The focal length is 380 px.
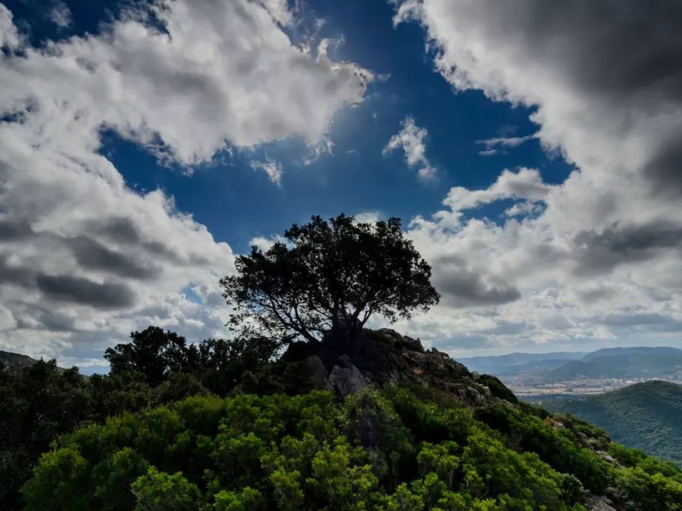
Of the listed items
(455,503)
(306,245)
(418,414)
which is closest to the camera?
(455,503)

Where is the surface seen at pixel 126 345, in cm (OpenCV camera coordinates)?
(-2054, 873, 3621)

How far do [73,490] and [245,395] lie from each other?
702cm

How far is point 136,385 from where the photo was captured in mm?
25339

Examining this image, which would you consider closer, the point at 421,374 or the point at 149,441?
the point at 149,441

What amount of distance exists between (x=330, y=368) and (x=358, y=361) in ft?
12.3

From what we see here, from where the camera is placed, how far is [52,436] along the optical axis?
761 inches

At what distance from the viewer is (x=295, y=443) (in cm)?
1312

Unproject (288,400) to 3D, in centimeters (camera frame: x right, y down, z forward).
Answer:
(-253, 708, 1826)

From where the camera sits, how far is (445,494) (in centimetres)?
1168

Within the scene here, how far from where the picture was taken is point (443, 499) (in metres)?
11.2

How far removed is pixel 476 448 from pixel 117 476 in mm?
12907

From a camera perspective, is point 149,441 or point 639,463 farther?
point 639,463

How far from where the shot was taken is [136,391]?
2386 centimetres

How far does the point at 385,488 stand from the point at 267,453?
4.64 metres

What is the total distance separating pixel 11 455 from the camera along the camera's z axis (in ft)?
56.1

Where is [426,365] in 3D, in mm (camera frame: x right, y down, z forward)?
(9303, 12103, 40841)

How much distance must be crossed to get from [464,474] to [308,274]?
2717 cm

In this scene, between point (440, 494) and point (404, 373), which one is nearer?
point (440, 494)

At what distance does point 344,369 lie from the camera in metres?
30.3

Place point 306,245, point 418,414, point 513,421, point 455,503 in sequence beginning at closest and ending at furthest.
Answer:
point 455,503 → point 418,414 → point 513,421 → point 306,245

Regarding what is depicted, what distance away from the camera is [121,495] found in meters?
12.2

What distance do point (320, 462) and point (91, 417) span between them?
1613 cm
